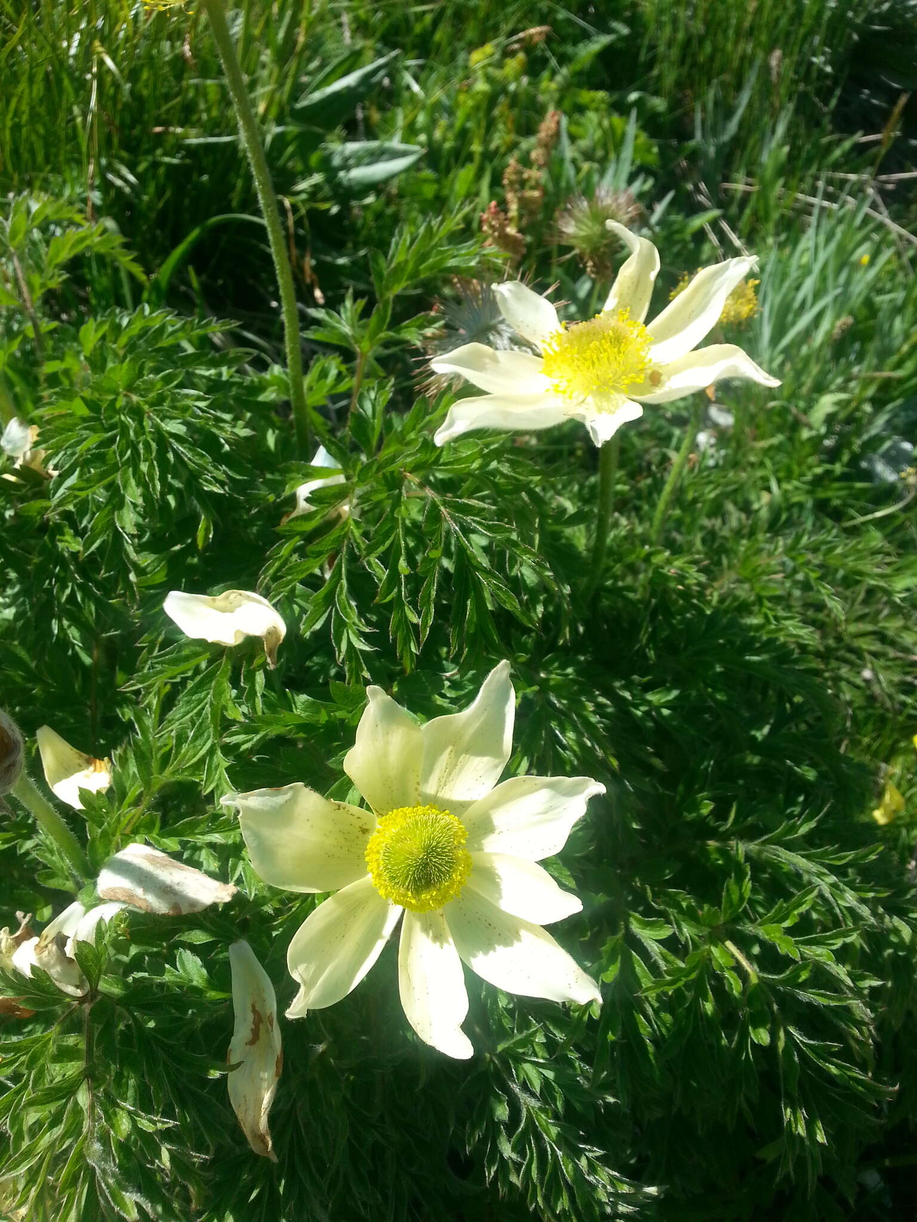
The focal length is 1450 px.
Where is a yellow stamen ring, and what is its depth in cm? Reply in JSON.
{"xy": [418, 858], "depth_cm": 21.8}
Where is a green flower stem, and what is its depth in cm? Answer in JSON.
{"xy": [604, 506], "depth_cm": 26.2}
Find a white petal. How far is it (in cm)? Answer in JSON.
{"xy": [253, 1048], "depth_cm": 22.0}
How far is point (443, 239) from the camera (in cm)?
28.9
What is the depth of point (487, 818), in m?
0.227
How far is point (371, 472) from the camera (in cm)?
24.9
